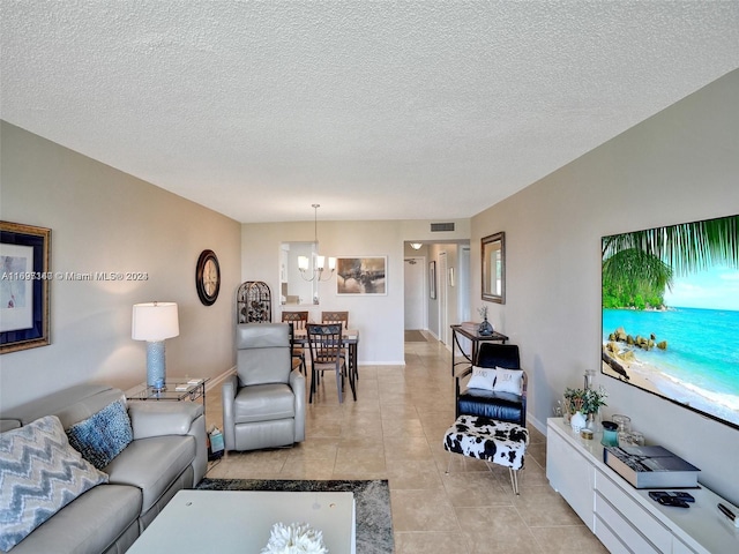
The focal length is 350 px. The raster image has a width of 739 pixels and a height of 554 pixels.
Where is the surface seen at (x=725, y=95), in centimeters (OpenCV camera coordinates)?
(170, -87, 169)

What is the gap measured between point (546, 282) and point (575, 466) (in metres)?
1.70

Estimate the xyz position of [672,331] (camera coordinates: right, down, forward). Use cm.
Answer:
(166, 30, 193)

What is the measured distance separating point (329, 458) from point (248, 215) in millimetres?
3819

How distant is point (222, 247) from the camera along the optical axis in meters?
5.44

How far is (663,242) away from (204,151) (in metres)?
3.13

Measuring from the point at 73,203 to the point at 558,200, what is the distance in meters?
4.02

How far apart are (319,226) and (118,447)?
4.52 m

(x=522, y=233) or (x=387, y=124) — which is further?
(x=522, y=233)

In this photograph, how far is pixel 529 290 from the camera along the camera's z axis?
12.6 ft

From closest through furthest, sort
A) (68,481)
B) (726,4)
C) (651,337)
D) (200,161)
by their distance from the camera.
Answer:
(726,4) → (68,481) → (651,337) → (200,161)

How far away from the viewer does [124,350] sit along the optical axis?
3221mm

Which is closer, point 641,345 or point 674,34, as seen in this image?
point 674,34

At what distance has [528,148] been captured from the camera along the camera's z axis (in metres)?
2.69

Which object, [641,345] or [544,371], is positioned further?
[544,371]

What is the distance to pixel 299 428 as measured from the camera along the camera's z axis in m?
3.25

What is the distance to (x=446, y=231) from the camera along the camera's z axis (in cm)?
616

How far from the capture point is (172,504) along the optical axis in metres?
1.85

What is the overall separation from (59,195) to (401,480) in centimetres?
333

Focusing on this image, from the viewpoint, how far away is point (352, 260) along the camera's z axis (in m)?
6.22

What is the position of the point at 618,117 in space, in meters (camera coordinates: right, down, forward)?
(1.51, -0.97, 2.14)

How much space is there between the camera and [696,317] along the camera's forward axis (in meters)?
1.79

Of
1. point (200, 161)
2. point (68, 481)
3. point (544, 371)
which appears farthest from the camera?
point (544, 371)
